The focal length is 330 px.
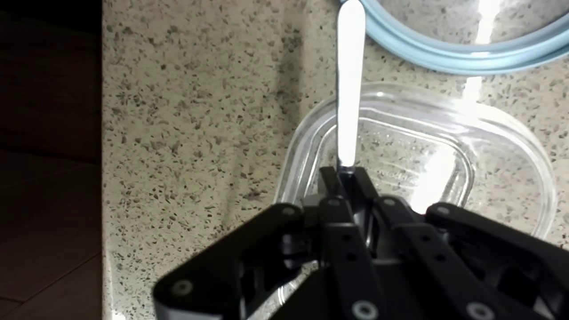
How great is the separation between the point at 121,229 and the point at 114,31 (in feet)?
0.478

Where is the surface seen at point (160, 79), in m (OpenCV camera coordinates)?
(-0.088, -0.056, 0.227)

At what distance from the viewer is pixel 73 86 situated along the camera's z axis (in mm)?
1046

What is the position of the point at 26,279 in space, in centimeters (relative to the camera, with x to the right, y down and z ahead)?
(-36.6, 16.7, 45.9)

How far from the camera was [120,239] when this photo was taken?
255mm

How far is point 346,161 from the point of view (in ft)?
0.519

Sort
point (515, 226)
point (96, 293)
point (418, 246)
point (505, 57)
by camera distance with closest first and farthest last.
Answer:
point (418, 246) < point (505, 57) < point (515, 226) < point (96, 293)

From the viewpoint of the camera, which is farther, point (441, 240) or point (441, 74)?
point (441, 74)

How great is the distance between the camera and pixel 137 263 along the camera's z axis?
25.6cm

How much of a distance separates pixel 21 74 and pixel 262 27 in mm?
1215

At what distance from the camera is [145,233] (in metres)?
0.250

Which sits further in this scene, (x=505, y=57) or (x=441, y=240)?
(x=505, y=57)

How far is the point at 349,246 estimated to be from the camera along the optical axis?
0.313 ft

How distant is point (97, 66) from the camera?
1027 mm

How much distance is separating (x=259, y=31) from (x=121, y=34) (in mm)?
98

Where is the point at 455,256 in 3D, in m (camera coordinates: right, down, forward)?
(0.047, 0.027, 0.092)

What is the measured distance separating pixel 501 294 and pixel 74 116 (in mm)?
1247

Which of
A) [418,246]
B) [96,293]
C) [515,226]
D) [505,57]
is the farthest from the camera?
[96,293]

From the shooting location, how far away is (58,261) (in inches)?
20.24

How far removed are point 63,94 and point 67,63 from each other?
0.323 ft

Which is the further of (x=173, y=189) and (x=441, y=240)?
(x=173, y=189)

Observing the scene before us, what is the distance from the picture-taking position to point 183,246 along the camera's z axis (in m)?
0.248

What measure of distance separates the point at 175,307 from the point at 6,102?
1371 mm
